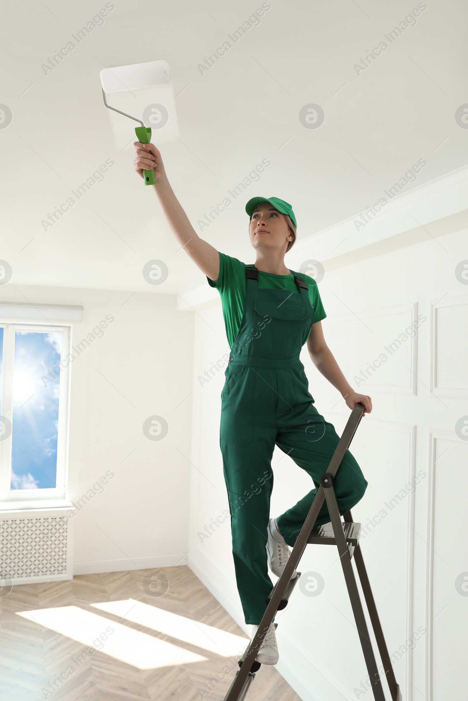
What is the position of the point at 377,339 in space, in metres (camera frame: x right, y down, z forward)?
(0.71, -0.06, 2.61)

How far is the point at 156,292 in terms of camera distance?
17.7ft

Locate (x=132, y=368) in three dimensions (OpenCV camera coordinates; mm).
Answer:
(-1026, 183, 5332)

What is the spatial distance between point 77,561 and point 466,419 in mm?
4325

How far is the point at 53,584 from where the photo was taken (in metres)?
4.87

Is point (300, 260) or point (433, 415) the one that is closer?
point (433, 415)

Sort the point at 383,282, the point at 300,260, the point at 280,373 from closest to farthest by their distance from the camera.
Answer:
the point at 280,373, the point at 383,282, the point at 300,260

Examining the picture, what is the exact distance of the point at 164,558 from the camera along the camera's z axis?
17.8ft

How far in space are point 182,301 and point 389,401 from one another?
3.18m

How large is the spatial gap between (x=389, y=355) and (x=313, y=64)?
4.92 feet

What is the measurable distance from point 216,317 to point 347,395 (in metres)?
3.32

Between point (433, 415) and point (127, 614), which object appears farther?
point (127, 614)

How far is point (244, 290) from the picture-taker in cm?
148

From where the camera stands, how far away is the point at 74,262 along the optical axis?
3.90 meters

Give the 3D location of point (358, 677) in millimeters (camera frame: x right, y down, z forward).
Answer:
(616, 1622, 2600)

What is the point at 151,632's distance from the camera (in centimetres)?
399

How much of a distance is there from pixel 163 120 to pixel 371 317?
157cm

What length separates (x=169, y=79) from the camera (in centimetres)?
128

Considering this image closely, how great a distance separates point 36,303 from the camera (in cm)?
503

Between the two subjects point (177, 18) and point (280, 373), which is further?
point (280, 373)

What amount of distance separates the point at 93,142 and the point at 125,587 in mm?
4221

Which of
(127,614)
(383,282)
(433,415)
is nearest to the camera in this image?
(433,415)

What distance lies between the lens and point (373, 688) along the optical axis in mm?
1350
